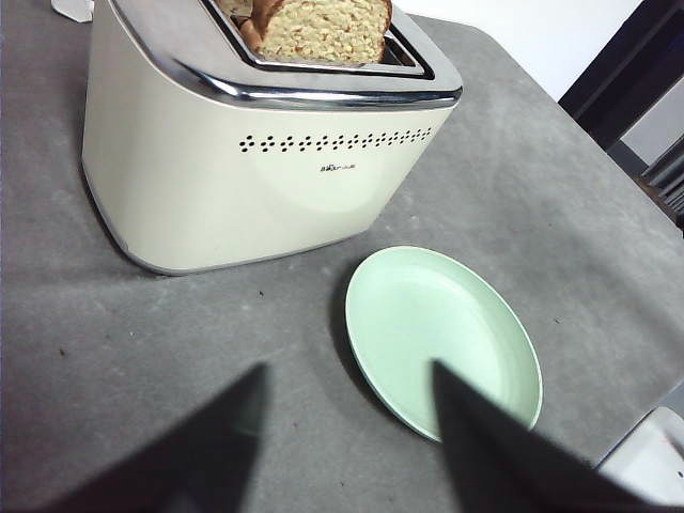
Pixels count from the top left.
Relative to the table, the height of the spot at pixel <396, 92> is 18.4cm.
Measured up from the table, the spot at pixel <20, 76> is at 0.0cm.
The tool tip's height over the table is 22.3cm.
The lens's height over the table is 32.4cm.
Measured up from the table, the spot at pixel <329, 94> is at 18.2cm.
